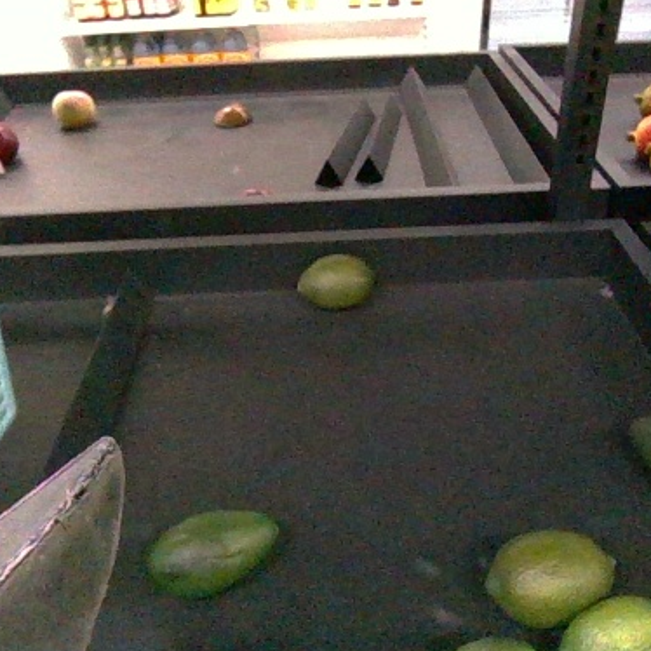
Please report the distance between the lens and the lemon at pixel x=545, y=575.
about 47.5 centimetres
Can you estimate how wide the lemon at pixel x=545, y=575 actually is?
about 8.0 centimetres
